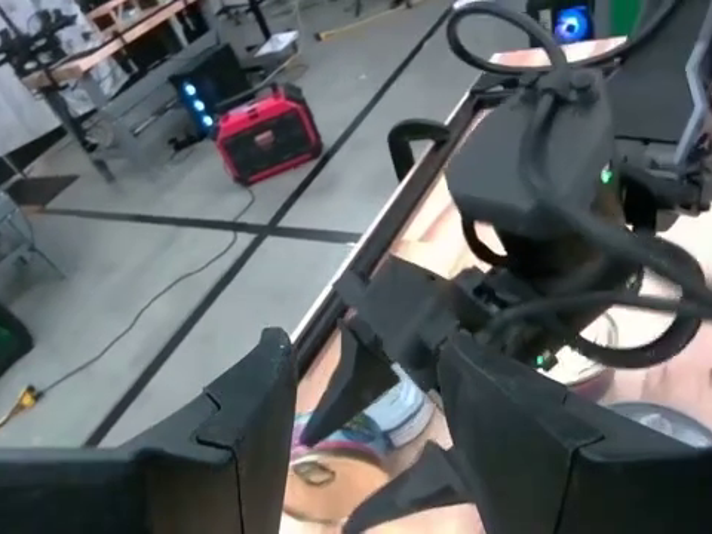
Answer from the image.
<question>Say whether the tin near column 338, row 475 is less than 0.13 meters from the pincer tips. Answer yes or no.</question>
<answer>no</answer>
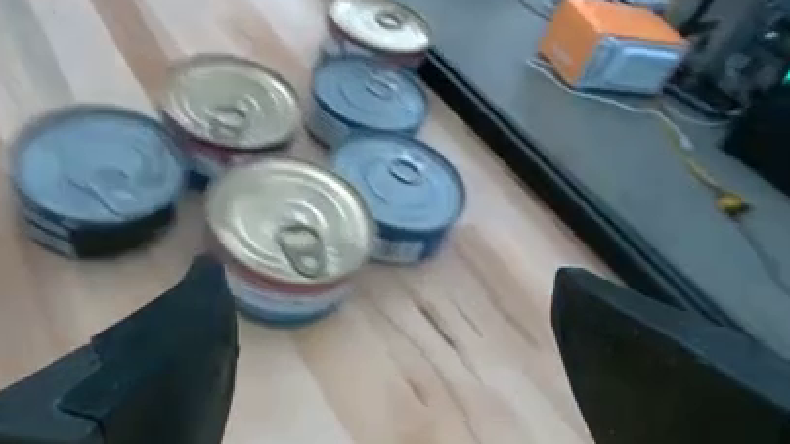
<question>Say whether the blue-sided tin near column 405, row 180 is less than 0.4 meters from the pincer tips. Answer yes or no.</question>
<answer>yes</answer>
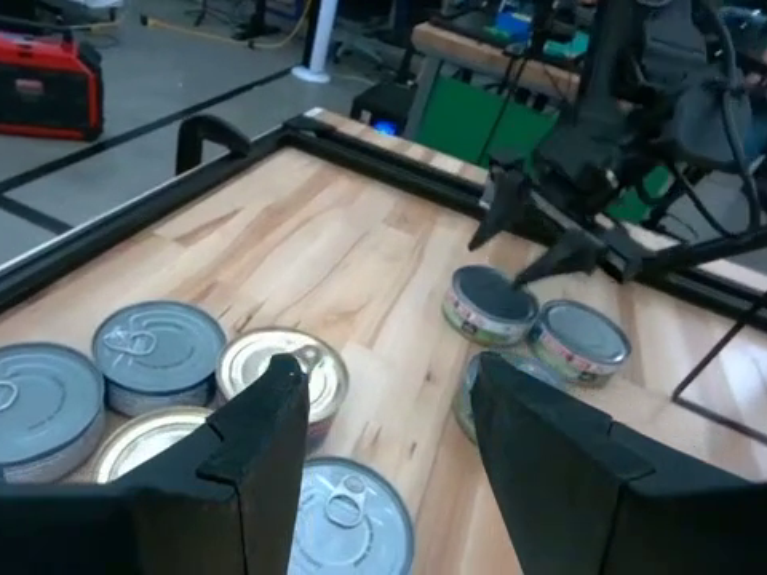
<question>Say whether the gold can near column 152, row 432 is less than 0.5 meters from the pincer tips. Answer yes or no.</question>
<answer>yes</answer>
